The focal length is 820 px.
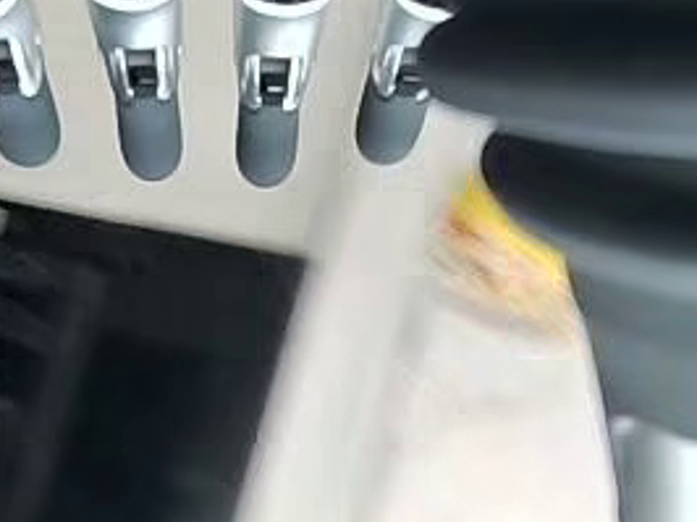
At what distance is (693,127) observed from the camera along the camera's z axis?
0.07 meters

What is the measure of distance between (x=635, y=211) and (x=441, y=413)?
2.686ft

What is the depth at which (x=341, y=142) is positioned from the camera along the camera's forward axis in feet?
1.26

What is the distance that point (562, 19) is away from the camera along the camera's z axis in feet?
0.23

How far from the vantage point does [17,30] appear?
0.13 meters

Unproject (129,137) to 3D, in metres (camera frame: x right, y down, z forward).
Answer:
(-0.044, -0.025, 0.166)

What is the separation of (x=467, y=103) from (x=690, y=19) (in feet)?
0.08

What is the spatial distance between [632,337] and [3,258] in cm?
36.5

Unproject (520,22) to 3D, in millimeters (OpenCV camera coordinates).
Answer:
(14, -20, 73)

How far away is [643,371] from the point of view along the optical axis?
12.1cm

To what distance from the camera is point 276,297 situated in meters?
0.38

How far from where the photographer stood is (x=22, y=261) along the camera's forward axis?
0.41 meters

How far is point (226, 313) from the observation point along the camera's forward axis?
384 millimetres

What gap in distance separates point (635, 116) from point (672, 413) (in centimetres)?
7.3

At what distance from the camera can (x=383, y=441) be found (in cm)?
88.7

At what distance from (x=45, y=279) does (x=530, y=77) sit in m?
0.37

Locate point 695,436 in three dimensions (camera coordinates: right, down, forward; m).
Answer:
(0.053, 0.027, 0.127)
